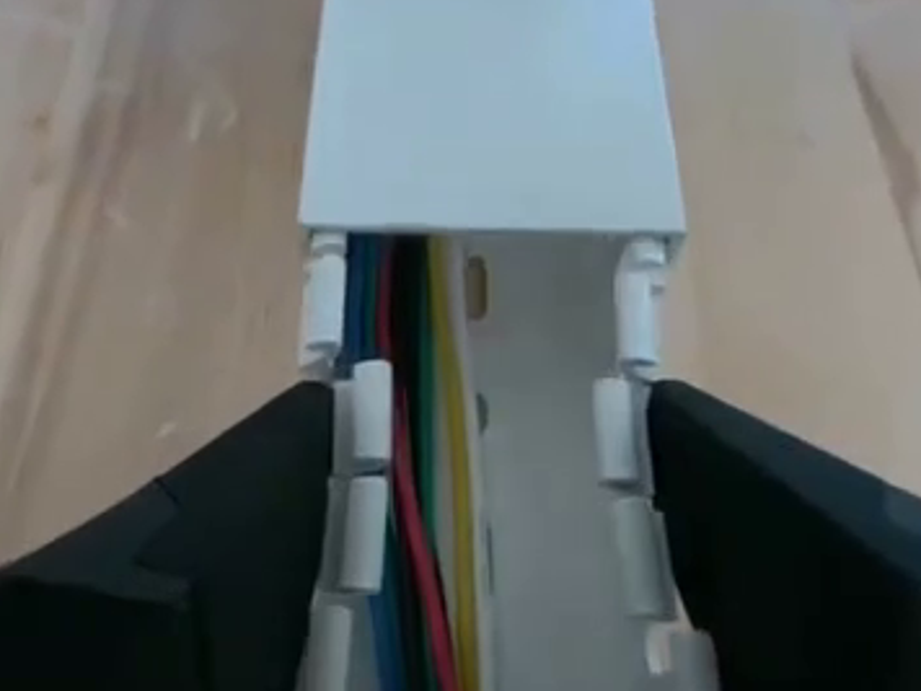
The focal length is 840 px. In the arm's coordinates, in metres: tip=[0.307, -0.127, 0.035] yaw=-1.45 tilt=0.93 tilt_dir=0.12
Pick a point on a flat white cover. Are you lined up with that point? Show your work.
Flat white cover: at (487, 42)
Where the gripper would land if lowered straight down: (469, 434)
Offset right in the image ≈ 0.003 m
Offset up in the image ≈ 0.052 m
Image right, in the arm's axes = (cos(yaw), sin(yaw)) = (cos(-1.45), sin(-1.45)) = (0.121, -0.993)
Image up, in the arm's axes = (-sin(yaw), cos(yaw)) = (0.993, 0.121)
Move = offset right × image right + offset up × image up = 0.003 × (0.121, -0.993) + 0.052 × (0.993, 0.121) = (0.052, 0.003) m
Target = tip + move = (0.307, -0.127) + (0.052, 0.003) = (0.359, -0.124) m
Distance to move = √(0.052² + 0.003²) = 0.052 m
Lined up (within 0.02 m)? 0.052 ≥ 0.02, so no
